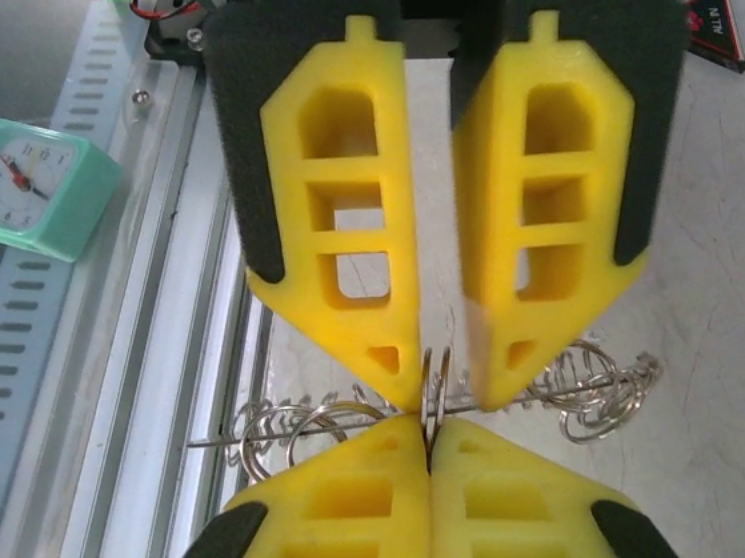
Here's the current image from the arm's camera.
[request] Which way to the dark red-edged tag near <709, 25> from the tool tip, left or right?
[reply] right
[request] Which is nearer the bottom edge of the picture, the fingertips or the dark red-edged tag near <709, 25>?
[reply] the fingertips
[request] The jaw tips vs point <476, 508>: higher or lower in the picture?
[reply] higher
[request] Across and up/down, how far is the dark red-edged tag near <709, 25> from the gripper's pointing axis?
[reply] right by 0.175 m / up by 0.056 m
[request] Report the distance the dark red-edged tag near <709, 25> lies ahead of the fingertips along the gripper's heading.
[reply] 0.281 m
